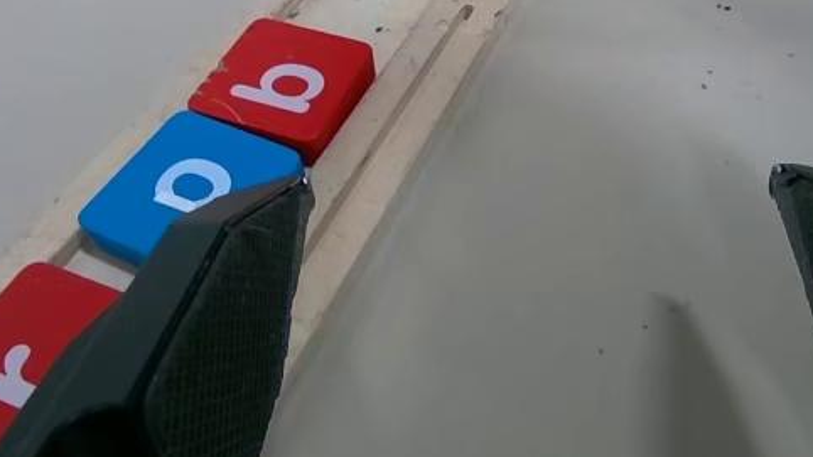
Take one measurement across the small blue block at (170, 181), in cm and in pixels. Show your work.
True span ≈ 3.5 cm
Opposite edges: (84, 230), (255, 134)
Apparent span = √((255 - 84)² + (230 - 134)²) = 196 px
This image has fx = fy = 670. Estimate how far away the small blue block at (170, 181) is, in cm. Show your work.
Depth = focal length × true span / apparent span = 670 × 3.5 / 196 = 12.0 cm
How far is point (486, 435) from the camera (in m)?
0.11
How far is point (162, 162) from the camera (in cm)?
12.9
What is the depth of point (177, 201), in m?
0.12
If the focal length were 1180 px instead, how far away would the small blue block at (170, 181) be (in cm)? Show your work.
Depth = focal length × true span / apparent span = 1180 × 3.5 / 196 = 21.1 cm
